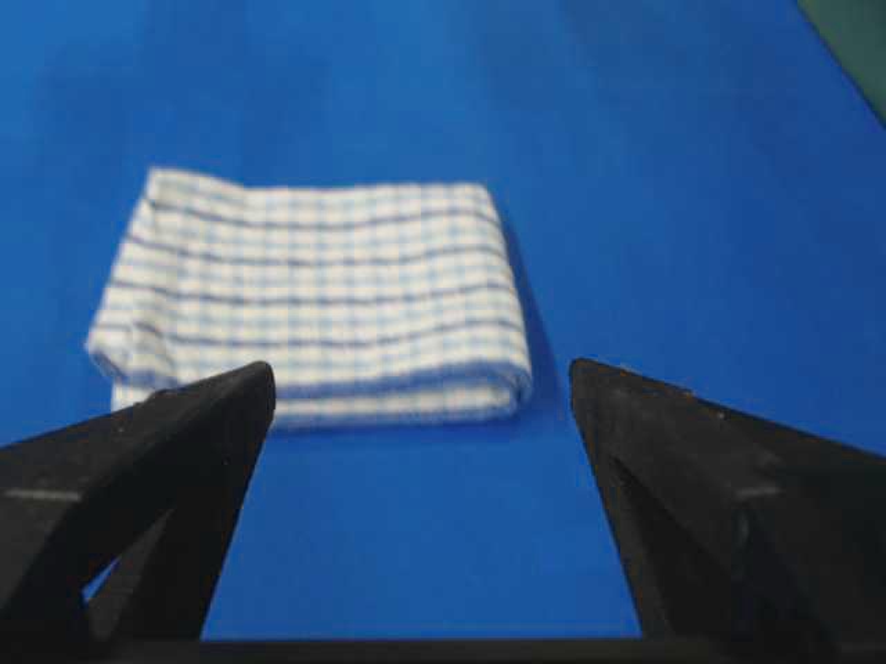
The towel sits forty centimetres from the camera.
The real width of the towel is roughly seventeen centimetres.
